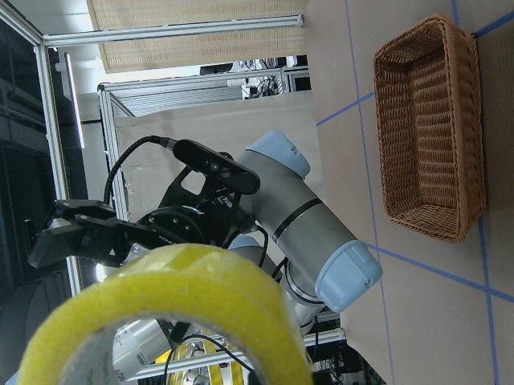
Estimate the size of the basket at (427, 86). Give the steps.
True size ≈ 34.6 cm
Edges: (422, 21), (437, 238)
Size in pixels = √((437 − 422)² + (238 − 21)²) = 218 px
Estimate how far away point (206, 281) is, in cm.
12.4
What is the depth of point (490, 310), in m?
0.612
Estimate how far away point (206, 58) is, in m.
1.896
